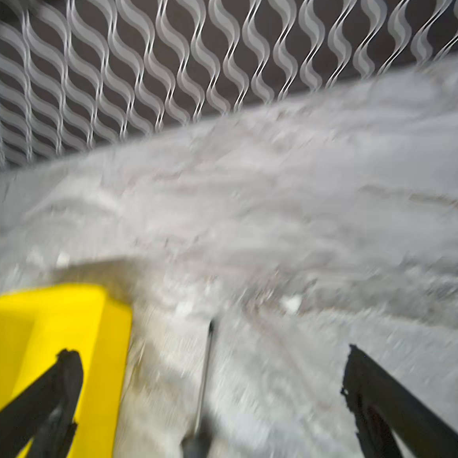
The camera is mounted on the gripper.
Would someone who claims the bin at column 13, row 354 lies left of the image centre be mistaken?
(A) no (B) yes
A
Gust hitting the bin at column 13, row 354 on its centre-facing side: would it move left or right in the photo?
(A) left (B) right
A
